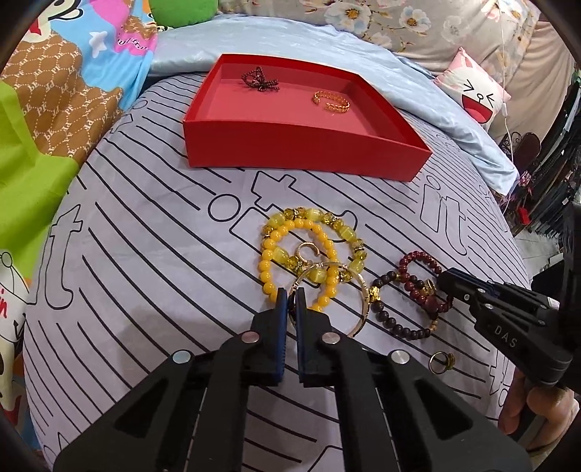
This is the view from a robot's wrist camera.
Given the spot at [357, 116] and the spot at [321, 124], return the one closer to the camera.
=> spot at [321, 124]
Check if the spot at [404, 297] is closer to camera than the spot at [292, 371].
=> No.
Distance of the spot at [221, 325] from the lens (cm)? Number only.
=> 12.4
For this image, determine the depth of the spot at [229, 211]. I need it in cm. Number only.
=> 16.5
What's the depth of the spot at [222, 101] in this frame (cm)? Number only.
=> 25.0
